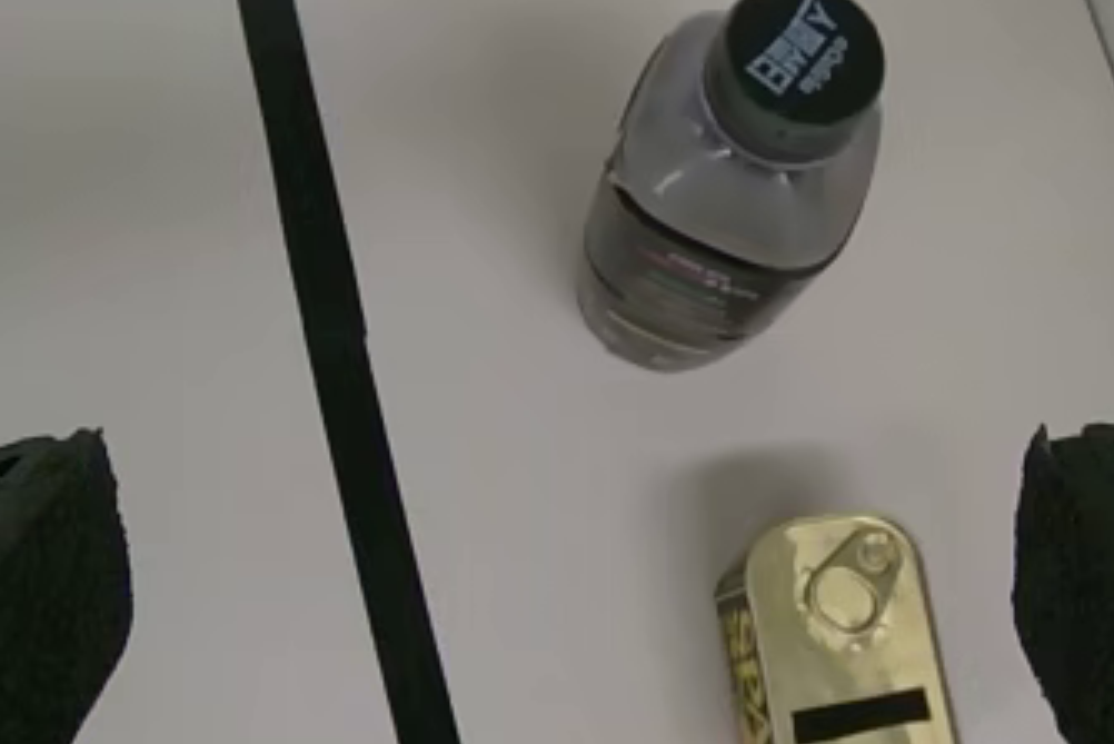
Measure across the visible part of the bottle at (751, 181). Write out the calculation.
Actual size ≈ 6.3 cm
Edge pixels: (620, 134), (855, 219)
Size in the image = √((855 - 620)² + (219 - 134)²) = 250 px
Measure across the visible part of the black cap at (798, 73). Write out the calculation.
Actual size ≈ 3.8 cm
Edge pixels: (719, 33), (868, 108)
Size in the image = √((868 - 719)² + (108 - 33)²) = 167 px
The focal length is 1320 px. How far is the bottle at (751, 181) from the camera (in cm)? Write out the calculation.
Distance = focal length · actual size / size in the image = 1320 · 6.3 / 250 = 33.3 cm
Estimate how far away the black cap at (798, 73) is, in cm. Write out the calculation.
Distance = focal length · actual size / size in the image = 1320 · 3.8 / 167 = 30.0 cm
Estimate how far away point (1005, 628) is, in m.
0.45
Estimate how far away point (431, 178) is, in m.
0.45
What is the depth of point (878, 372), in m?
0.46
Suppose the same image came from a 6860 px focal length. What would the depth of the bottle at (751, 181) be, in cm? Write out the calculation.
Distance = focal length · actual size / size in the image = 6860 · 6.3 / 250 = 172.9 cm
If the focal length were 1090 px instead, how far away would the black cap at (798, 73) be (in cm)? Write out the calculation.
Distance = focal length · actual size / size in the image = 1090 · 3.8 / 167 = 24.8 cm
